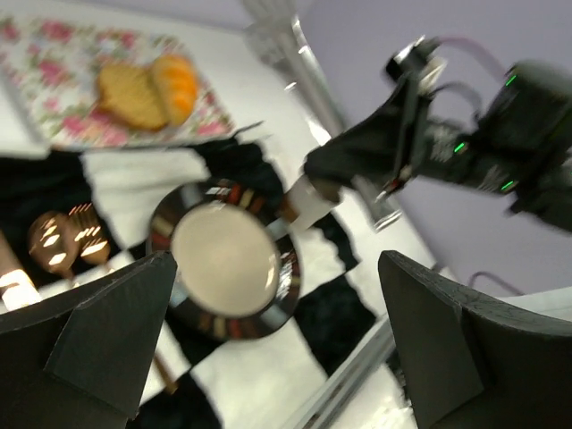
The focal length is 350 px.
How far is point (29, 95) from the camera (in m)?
0.412
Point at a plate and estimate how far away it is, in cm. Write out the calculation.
Position in the image: (237, 281)
Edge pixels: (195, 182), (258, 337)
Size in the image = sqrt((258 - 195)^2 + (337 - 182)^2) = 167 px
Actual size: about 21.4 cm
Depth = focal length * actual size / size in the image = 350 * 21.4 / 167 = 44.9 cm
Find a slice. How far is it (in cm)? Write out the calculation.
Position in the image: (128, 91)
Edge pixels: (100, 97), (159, 97)
Size in the image = 159 - 100 = 59 px
Actual size: about 7.8 cm
Depth = focal length * actual size / size in the image = 350 * 7.8 / 59 = 46.3 cm
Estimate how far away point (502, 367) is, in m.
0.063
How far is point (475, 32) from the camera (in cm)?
68.9
